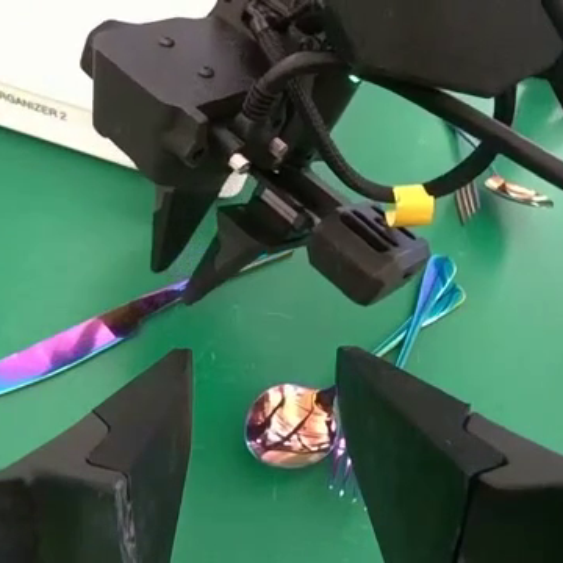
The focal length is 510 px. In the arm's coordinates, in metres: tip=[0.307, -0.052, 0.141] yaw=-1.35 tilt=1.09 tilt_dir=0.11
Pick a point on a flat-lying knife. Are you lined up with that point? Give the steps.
Flat-lying knife: pixel (58, 352)
Spot straight below the gripper: (175, 558)
Error right in the picture ~ -0.070 m
Error up in the picture ~ 0.098 m
Picture right, in the arm's axes = (cos(yaw), sin(yaw)) = (cos(-1.35), sin(-1.35)) = (0.219, -0.976)
Picture up, in the arm's axes = (-sin(yaw), cos(yaw)) = (0.976, 0.219)
Move = error right * picture right + error up * picture up = -0.070 * (0.219, -0.976) + 0.098 * (0.976, 0.219) = (0.080, 0.090) m
Target = tip + move = (0.307, -0.052) + (0.080, 0.090) = (0.387, 0.038) m
Length of the move = sqrt(0.080**2 + 0.090**2) = 0.120 m
Lined up (within 0.02 m)? 0.120 >= 0.02, so no
